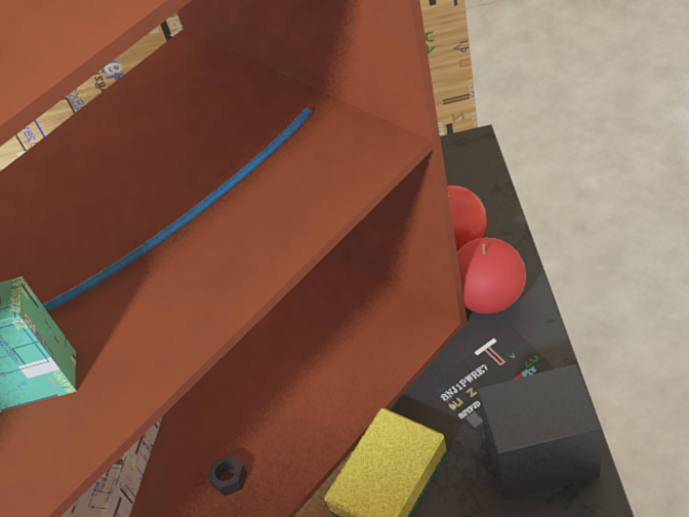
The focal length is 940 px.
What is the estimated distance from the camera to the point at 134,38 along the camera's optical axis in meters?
0.411

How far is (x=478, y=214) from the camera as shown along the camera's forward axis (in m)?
0.816

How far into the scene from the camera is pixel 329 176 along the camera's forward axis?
62.9cm

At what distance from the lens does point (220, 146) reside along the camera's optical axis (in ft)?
2.195

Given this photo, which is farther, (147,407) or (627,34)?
(627,34)

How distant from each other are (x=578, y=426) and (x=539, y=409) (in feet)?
0.094

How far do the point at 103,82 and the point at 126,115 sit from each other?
0.348m

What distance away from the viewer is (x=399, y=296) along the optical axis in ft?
2.695

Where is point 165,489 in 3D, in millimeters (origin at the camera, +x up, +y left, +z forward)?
(-183, 141, 743)

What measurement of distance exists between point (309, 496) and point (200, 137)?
283 mm

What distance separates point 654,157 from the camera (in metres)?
1.692

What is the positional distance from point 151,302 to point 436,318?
291 millimetres

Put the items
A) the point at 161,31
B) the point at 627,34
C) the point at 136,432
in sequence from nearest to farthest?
the point at 136,432
the point at 161,31
the point at 627,34

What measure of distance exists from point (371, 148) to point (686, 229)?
3.576 feet

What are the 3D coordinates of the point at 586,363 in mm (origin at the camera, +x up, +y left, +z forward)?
(-161, -373, 1450)

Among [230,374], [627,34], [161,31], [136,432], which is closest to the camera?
[136,432]

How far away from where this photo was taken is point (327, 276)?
0.851 meters

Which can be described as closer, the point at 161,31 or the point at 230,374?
the point at 230,374

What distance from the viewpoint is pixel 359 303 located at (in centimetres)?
82.5

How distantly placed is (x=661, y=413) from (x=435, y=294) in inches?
28.71

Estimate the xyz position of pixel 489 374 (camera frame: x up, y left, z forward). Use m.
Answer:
(-0.094, -0.117, 0.763)

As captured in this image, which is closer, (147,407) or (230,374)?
(147,407)

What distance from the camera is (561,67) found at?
189.1cm
